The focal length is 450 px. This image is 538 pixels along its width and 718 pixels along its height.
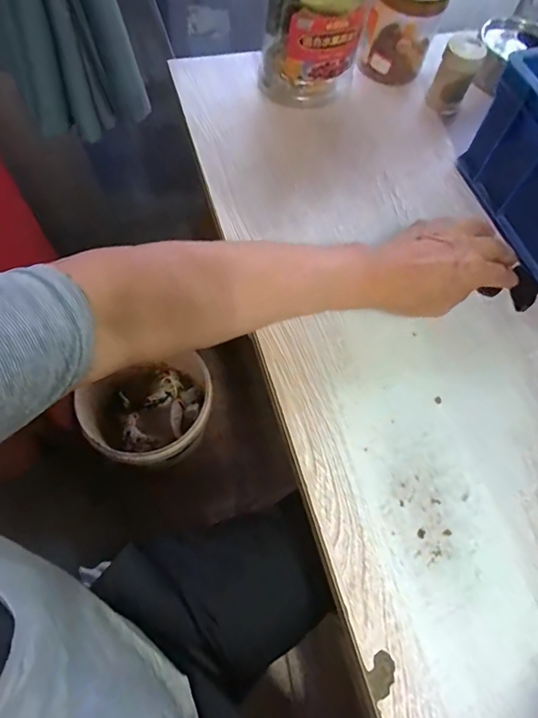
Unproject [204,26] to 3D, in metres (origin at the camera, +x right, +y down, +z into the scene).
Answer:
(-0.151, -0.772, 1.019)

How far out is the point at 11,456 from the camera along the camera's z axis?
95.1 cm

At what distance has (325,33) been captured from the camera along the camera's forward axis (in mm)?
454

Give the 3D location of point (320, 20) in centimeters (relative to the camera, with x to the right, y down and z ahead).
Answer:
(5.2, -34.2, 44.1)

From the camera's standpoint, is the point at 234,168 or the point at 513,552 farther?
the point at 234,168

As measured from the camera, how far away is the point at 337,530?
357 mm

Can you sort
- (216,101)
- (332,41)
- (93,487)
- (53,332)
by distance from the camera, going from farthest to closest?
(93,487) → (216,101) → (332,41) → (53,332)

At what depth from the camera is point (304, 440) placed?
1.255 ft

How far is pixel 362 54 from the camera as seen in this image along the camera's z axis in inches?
21.27

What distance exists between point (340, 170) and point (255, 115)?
0.124 m

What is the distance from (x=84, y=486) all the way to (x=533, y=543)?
3.064 ft

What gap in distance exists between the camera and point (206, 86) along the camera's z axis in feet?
1.745

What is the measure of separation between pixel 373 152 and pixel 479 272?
0.721 feet

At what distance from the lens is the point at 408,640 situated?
0.331m

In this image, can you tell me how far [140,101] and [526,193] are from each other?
56.3cm

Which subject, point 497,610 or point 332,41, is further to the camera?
point 332,41

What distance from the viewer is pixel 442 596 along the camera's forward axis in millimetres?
344

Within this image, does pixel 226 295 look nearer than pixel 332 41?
Yes

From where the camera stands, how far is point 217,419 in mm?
1134

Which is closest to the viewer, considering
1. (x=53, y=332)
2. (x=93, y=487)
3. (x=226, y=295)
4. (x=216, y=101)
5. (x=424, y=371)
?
(x=53, y=332)

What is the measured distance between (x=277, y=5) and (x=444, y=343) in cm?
38.8

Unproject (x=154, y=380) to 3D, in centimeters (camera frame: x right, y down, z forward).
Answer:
(-27.7, 5.1, 111.0)

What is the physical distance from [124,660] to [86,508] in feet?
2.528
